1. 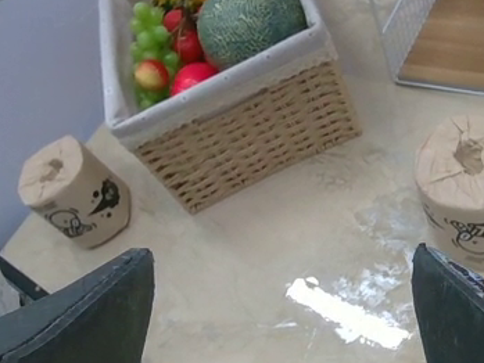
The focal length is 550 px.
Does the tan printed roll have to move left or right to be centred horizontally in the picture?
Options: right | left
right
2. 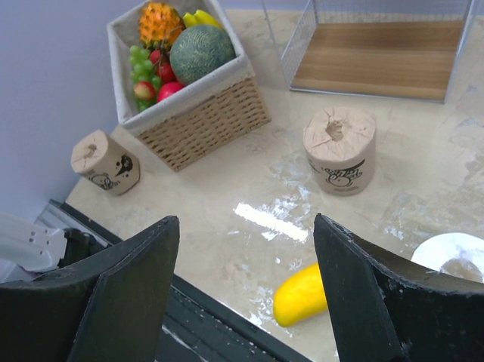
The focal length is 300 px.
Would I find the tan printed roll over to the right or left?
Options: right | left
left
